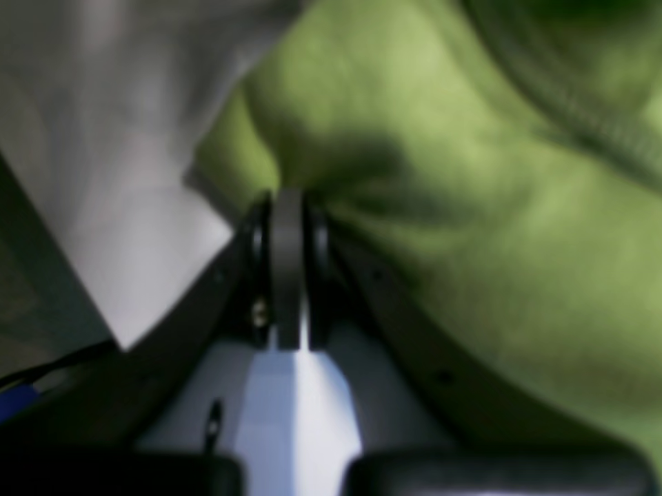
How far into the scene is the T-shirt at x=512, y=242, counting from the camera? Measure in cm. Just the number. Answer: 13.0
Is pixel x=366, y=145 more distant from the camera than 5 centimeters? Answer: Yes
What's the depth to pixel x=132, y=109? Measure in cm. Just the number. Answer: 13.7
